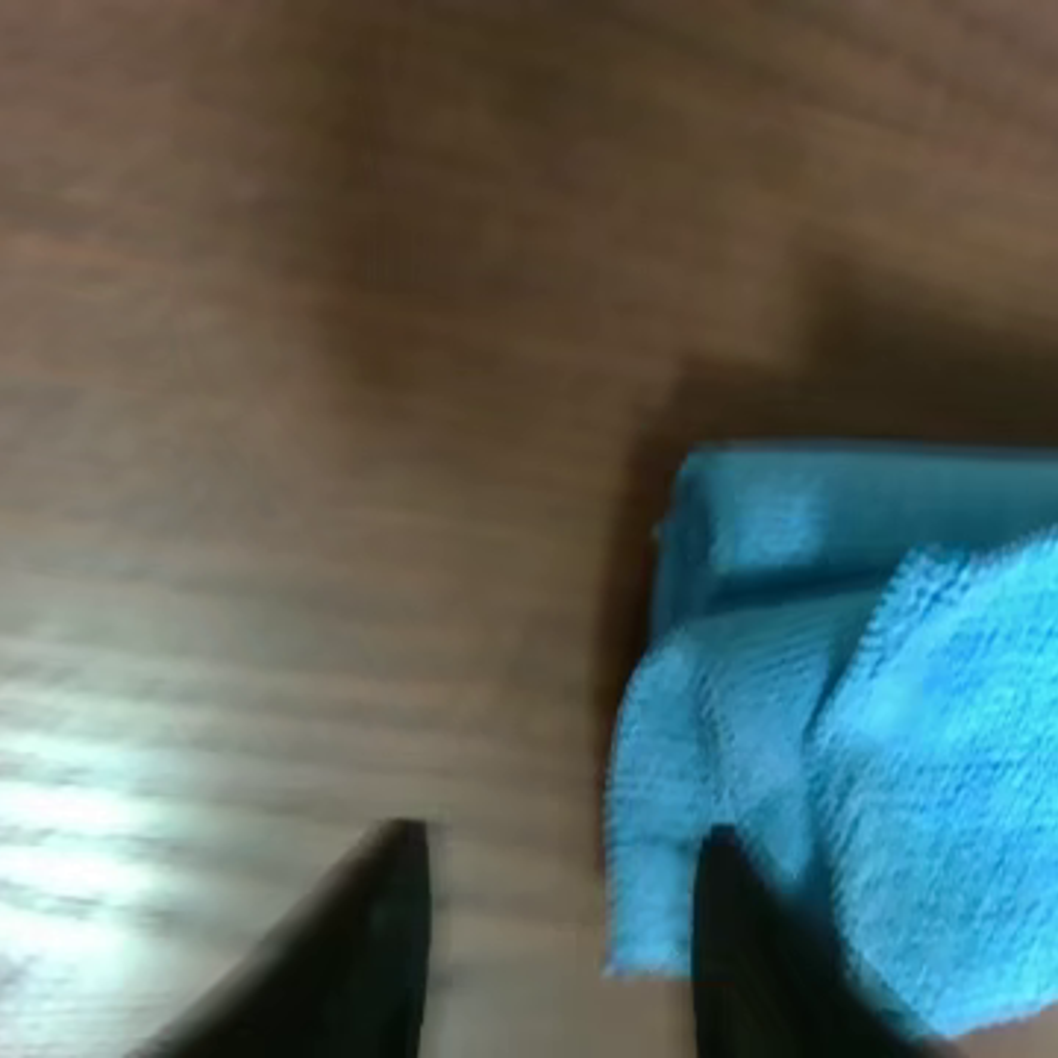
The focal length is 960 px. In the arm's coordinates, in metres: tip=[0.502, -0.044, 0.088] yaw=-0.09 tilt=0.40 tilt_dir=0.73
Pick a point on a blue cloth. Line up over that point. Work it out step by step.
Blue cloth: pixel (974, 680)
Where the gripper would land: (411, 625)
Offset right in the picture ≈ 0.092 m
Offset up in the picture ≈ -0.004 m
Picture right, in the arm's axes = (cos(yaw), sin(yaw)) = (cos(-0.09), sin(-0.09)) = (0.996, -0.090)
Picture up, in the arm's axes = (-sin(yaw), cos(yaw)) = (0.090, 0.996)
Move = offset right * picture right + offset up * picture up = 0.092 * (0.996, -0.090) + (-0.004) * (0.090, 0.996) = (0.091, -0.012) m
New position = tip + move = (0.502, -0.044) + (0.091, -0.012) = (0.593, -0.056) m
Length of the move = sqrt(0.091^2 + (-0.012)^2) = 0.092 m
Already lined up (within 0.02 m)? 0.092 >= 0.02, so no
